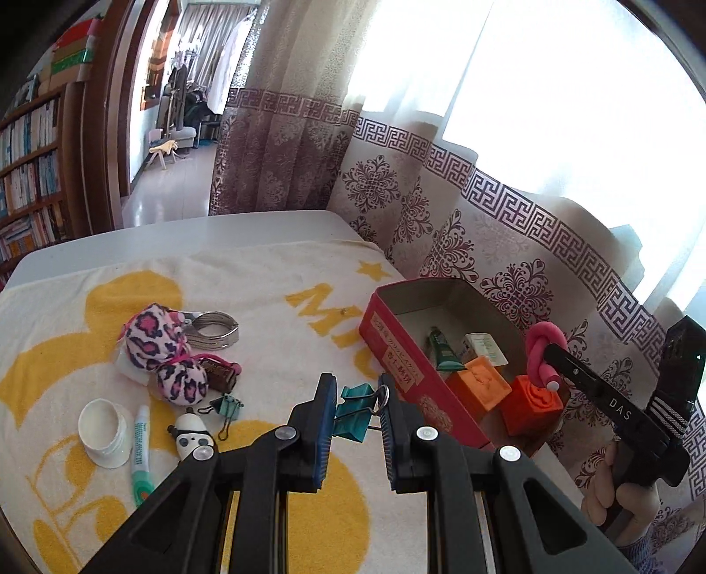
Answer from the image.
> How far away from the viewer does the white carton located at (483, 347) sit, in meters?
The white carton located at (483, 347) sits about 0.293 m away.
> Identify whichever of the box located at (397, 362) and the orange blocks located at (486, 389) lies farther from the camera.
The box lies farther out.
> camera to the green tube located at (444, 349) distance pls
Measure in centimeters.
It's roughly 26.4 cm from the lens.
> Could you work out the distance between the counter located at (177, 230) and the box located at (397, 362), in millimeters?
roughly 442 mm
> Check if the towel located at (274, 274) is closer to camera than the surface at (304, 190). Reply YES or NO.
YES
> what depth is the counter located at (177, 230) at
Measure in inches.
The counter located at (177, 230) sits about 15.8 in away.
